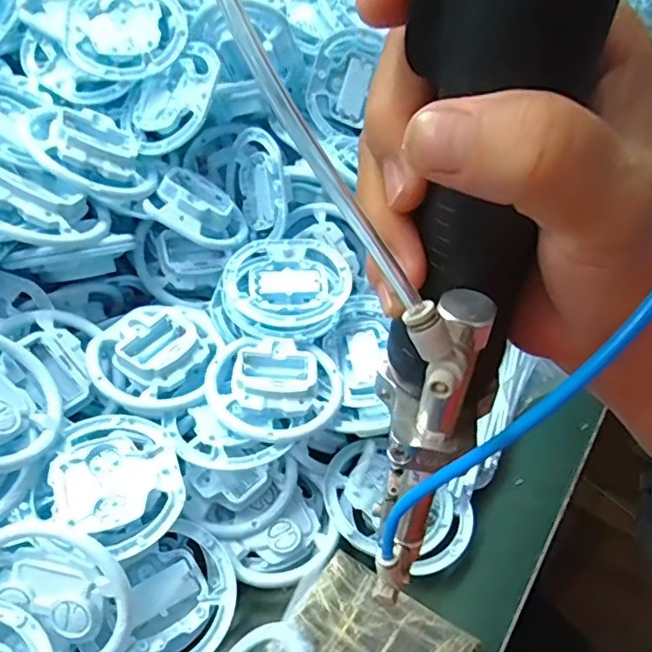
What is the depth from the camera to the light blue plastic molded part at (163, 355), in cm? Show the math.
Opposite edges: (87, 346), (223, 345)
Actual size parallel to the image plane ≈ 10.7 cm
Size in the image = √((223 − 87)² + (346 − 345)²) = 136 px
Focal length ≈ 570 px
Depth = focal length × actual size / size in the image = 570 × 10.7 / 136 = 44.8 cm
